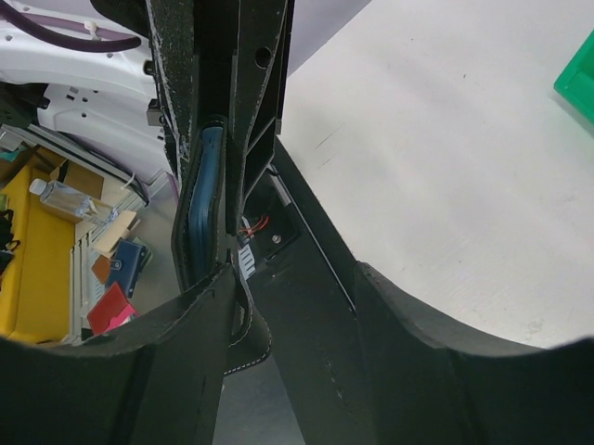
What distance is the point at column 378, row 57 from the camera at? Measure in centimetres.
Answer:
Approximately 60.8 centimetres
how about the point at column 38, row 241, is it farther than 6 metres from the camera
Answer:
No
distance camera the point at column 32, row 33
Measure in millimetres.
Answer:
Approximately 309 millimetres
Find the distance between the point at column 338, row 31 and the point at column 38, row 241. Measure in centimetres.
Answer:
Approximately 246.0 centimetres
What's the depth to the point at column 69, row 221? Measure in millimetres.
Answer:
Approximately 2700 millimetres
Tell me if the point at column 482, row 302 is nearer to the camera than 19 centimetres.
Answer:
No
